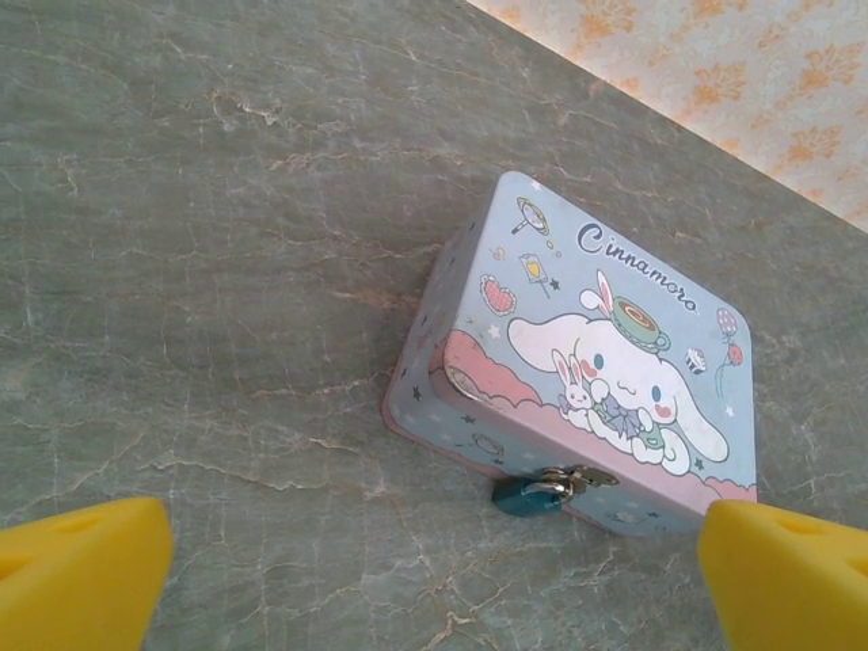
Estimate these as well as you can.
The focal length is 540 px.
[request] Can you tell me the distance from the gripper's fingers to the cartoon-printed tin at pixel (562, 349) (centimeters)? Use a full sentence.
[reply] The distance separating the cartoon-printed tin at pixel (562, 349) from the fingertips is 15.5 centimeters.
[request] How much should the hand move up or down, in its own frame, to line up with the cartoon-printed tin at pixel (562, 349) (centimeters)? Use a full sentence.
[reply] The gripper's vertical error to the cartoon-printed tin at pixel (562, 349), expressed in its own frame, is 3.9 centimeters down.
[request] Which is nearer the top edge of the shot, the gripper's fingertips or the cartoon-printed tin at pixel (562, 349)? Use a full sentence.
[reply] The cartoon-printed tin at pixel (562, 349) is closer to the top edge than the gripper's fingertips.
